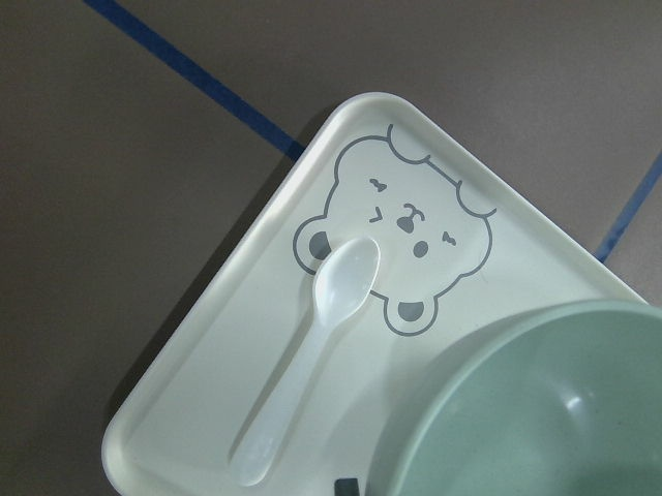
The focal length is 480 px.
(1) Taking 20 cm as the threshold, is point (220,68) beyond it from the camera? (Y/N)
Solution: Y
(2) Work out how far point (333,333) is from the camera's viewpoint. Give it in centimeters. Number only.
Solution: 28.2
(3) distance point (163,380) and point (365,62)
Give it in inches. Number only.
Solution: 8.3
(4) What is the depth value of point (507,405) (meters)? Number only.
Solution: 0.181
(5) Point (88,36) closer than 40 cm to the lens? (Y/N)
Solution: Y
